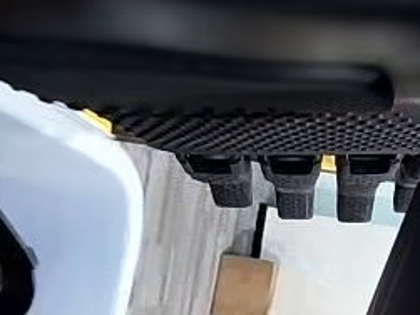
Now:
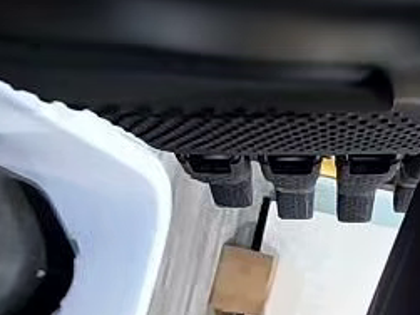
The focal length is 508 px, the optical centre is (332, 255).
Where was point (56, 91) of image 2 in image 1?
on the gripper
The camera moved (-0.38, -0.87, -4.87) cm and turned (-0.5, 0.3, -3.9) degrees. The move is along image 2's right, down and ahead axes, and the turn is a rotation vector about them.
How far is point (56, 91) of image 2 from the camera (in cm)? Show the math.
Match in image 1: it moves with the camera, so can't triangulate
Estimated depth ≈ 6.3 cm
